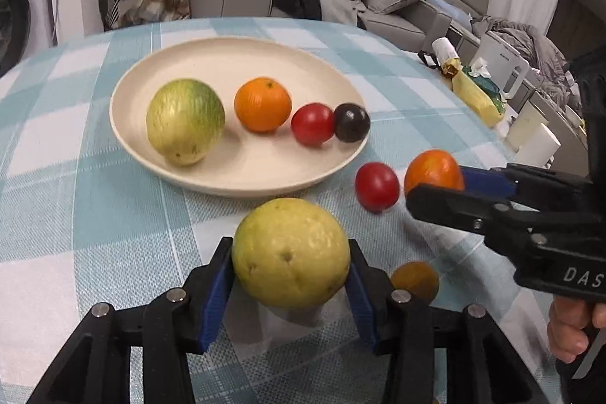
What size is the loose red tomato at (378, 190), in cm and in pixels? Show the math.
Actual size ~ 3.2 cm
Edge pixels: (365, 163), (388, 209)
Size in pixels = sqrt((388 - 365)**2 + (209 - 163)**2) = 51 px
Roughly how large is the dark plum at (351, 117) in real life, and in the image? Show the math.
Actual size ~ 2.7 cm
Edge pixels: (351, 102), (352, 142)
Size in pixels = sqrt((352 - 351)**2 + (142 - 102)**2) = 40 px
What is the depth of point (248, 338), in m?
0.10
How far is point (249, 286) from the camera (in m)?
0.10
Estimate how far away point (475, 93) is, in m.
0.49
